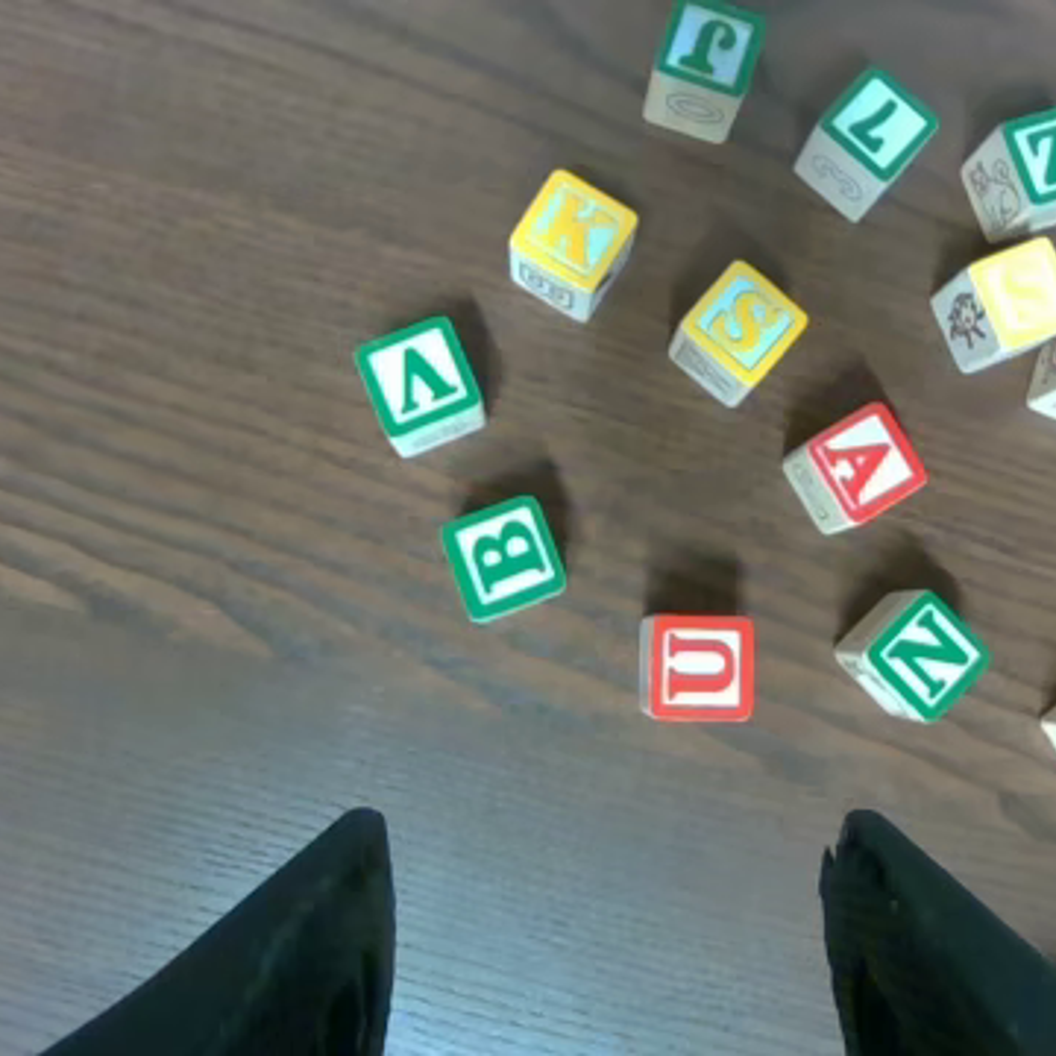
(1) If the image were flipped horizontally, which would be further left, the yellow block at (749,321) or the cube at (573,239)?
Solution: the yellow block
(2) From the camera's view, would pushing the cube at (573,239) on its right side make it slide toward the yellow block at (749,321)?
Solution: no
